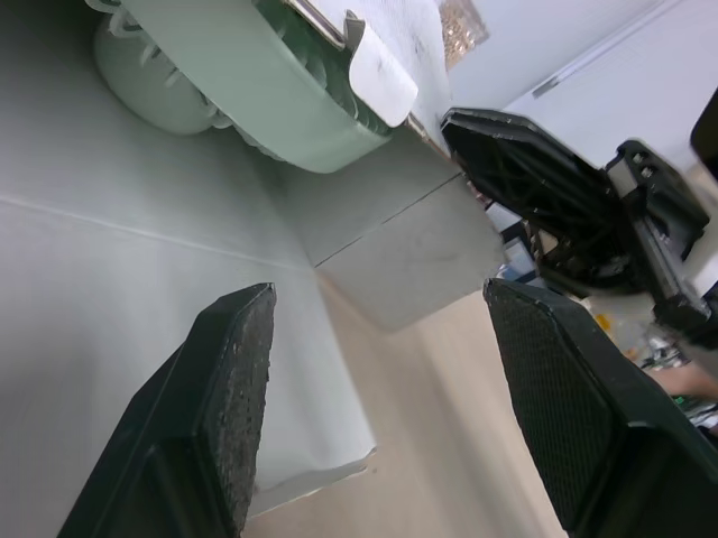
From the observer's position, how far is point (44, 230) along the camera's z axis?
4.21 inches

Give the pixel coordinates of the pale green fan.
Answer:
(254, 94)

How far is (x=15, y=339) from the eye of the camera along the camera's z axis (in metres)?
0.089

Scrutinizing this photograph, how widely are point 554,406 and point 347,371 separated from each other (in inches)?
5.21

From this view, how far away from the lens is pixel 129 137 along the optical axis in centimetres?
14.6

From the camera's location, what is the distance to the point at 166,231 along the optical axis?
0.141 metres

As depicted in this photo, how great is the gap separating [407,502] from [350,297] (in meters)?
0.098

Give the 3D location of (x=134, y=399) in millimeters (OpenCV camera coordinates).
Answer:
(-33, 19, 64)

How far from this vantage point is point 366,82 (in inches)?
4.15

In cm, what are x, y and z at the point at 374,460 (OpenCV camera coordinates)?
(0.5, 7.7, 17.7)

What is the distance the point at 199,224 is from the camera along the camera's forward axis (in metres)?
0.156

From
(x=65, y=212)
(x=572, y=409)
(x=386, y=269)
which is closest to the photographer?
(x=572, y=409)

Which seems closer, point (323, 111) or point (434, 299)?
point (323, 111)

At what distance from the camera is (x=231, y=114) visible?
4.72 inches

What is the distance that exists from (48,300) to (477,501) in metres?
0.230

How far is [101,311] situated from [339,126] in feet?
0.253

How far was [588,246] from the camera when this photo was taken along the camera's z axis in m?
0.177

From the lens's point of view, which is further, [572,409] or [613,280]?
[613,280]
